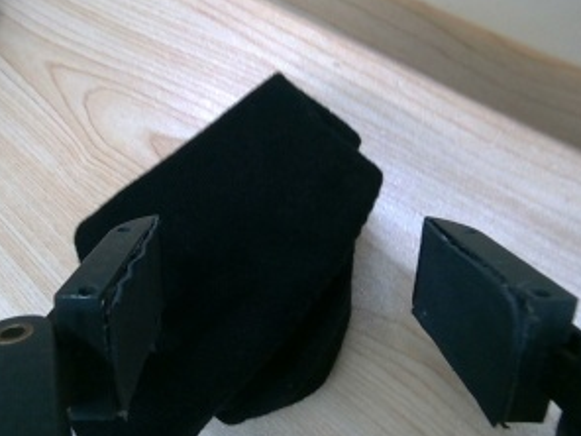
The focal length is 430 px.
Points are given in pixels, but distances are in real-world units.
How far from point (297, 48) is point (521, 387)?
134 millimetres

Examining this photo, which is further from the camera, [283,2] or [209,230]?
[283,2]

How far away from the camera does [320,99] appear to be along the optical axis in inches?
6.16

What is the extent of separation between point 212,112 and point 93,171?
5.6 cm

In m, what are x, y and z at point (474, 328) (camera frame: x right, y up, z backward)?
(0.033, -0.020, -0.080)

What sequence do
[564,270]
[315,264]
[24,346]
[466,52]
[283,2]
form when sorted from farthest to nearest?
1. [283,2]
2. [466,52]
3. [564,270]
4. [315,264]
5. [24,346]

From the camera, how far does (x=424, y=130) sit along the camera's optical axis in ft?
0.48

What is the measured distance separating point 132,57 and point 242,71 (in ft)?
0.17

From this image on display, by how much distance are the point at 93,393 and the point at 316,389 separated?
0.08m

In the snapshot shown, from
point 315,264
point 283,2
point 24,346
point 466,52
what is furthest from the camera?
point 283,2

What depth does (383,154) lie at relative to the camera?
147 millimetres

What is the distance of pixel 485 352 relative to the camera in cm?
7.7

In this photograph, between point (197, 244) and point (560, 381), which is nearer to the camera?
point (560, 381)

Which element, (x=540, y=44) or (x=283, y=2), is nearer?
(x=540, y=44)

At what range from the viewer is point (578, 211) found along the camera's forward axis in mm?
131

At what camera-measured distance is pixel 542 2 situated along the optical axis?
12.2 cm

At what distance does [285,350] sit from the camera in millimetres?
94

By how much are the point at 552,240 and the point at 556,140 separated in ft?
0.10

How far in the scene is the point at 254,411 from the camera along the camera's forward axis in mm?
124

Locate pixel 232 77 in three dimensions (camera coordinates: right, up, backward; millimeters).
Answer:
(-23, 55, -166)

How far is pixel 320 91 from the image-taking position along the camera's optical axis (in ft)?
0.52

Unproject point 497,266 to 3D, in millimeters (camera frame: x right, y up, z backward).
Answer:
(36, -8, -78)

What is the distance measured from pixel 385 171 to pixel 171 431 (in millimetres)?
101
